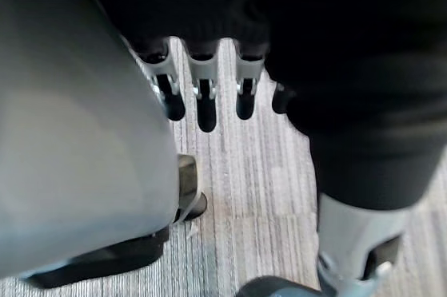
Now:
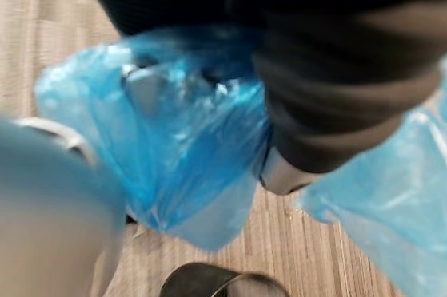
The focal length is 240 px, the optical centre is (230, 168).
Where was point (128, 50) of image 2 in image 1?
moved
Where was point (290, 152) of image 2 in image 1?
on the gripper
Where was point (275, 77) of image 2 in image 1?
on the gripper
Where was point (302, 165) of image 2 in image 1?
on the gripper
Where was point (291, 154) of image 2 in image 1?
on the gripper
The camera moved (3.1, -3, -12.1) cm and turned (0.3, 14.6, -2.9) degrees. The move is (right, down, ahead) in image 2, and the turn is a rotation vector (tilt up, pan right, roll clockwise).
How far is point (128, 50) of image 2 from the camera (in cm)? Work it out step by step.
Match in image 1: it moved, so can't triangulate
Depth: about 7.1 cm
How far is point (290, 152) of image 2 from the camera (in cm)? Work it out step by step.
Match in image 1: it moves with the camera, so can't triangulate
Depth: about 7.0 cm
